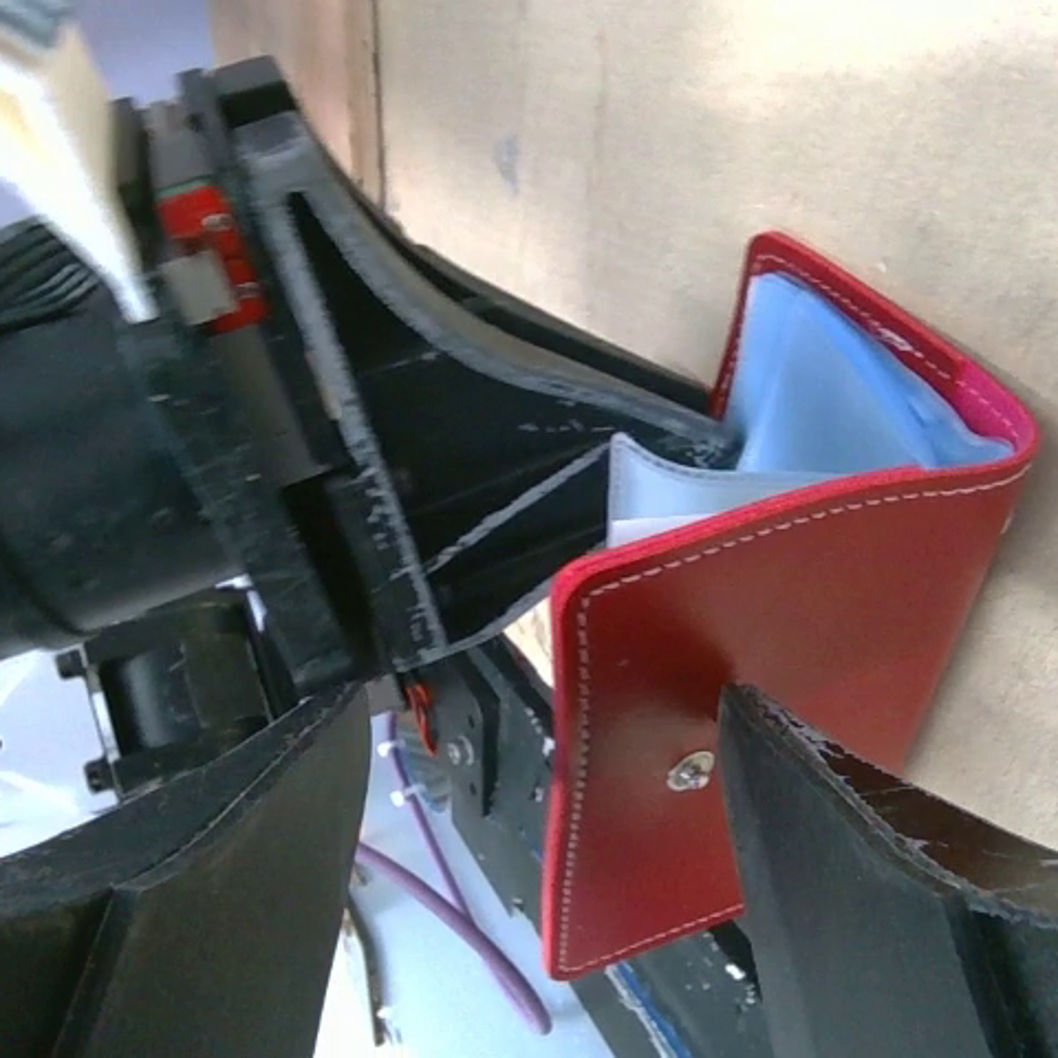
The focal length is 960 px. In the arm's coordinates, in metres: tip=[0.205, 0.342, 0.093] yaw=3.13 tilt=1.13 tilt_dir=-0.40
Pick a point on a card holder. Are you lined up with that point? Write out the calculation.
Card holder: at (783, 578)
Going straight down, the gripper lands at: (923, 594)
Gap right in the image ≈ 0.019 m, ignoring height (the point only appears left of the landing spot because of the viewpoint)
Gap up in the image ≈ 0.025 m
Image right, in the arm's axes = (cos(yaw), sin(yaw)) = (cos(3.13), sin(3.13)) = (-1.000, 0.012)
Image up, in the arm's axes = (-sin(yaw), cos(yaw)) = (-0.012, -1.000)
Move = gap right * image right + gap up * image up = 0.019 * (-1.000, 0.012) + 0.025 * (-0.012, -1.000) = (-0.019, -0.025) m
New position = tip + move = (0.205, 0.342) + (-0.019, -0.025) = (0.186, 0.317) m
Length of the move = sqrt((-0.019)^2 + (-0.025)^2) = 0.031 m
Lined up (within 0.02 m)? 0.031 >= 0.02, so no
